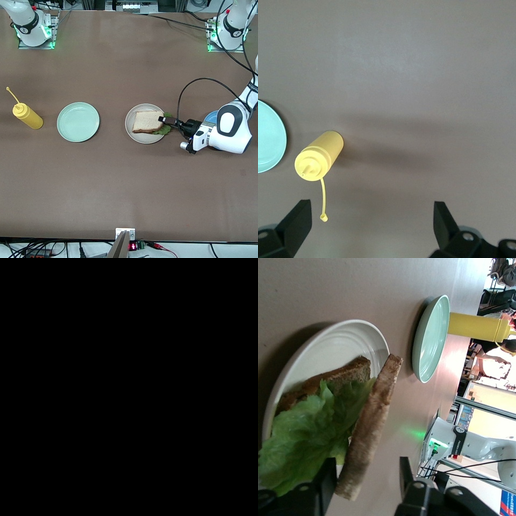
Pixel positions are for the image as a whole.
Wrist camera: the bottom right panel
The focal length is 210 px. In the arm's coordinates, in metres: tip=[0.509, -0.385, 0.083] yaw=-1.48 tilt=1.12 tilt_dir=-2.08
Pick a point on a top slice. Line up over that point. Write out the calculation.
Top slice: pixel (371, 430)
Spot straight below the gripper: (332, 449)
Offset right in the picture ≈ 0.016 m
Offset up in the picture ≈ 0.025 m
Picture right, in the arm's axes = (cos(yaw), sin(yaw)) = (cos(-1.48), sin(-1.48)) = (0.091, -0.996)
Picture up, in the arm's axes = (-sin(yaw), cos(yaw)) = (0.996, 0.091)
Move = offset right * picture right + offset up * picture up = 0.016 * (0.091, -0.996) + 0.025 * (0.996, 0.091) = (0.026, -0.014) m
Goal = tip + move = (0.509, -0.385) + (0.026, -0.014) = (0.535, -0.399) m
Distance to move = sqrt(0.026^2 + (-0.014)^2) = 0.030 m
Lined up before moving (within 0.02 m)? 0.030 >= 0.02, so no
